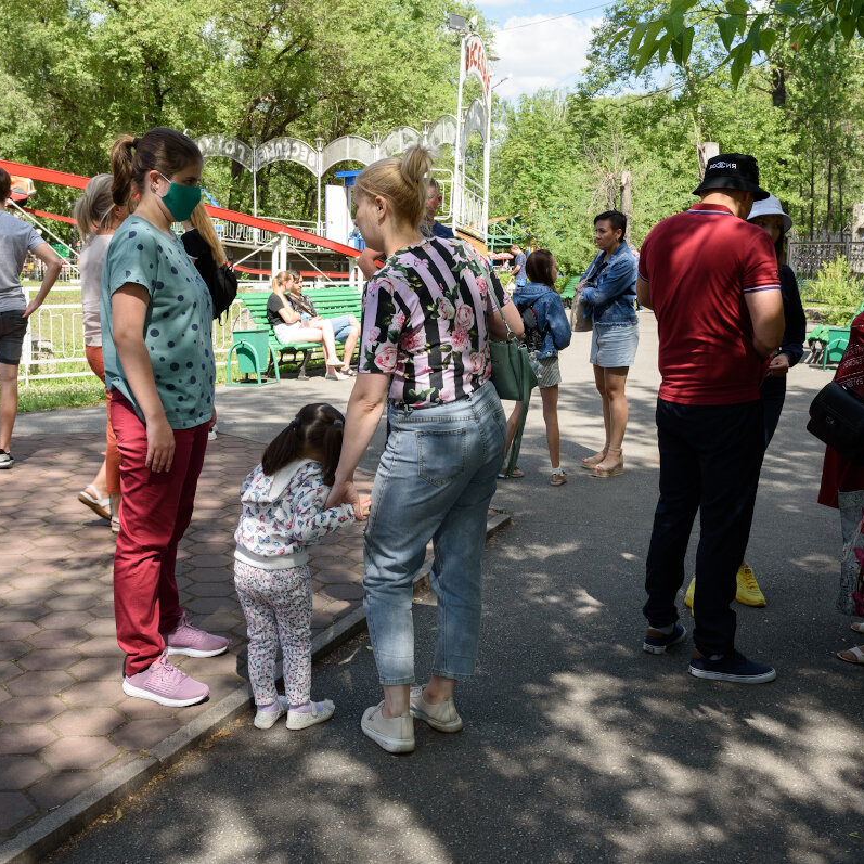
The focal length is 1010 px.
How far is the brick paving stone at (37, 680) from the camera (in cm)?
379.1
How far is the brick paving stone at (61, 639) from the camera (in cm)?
420.7
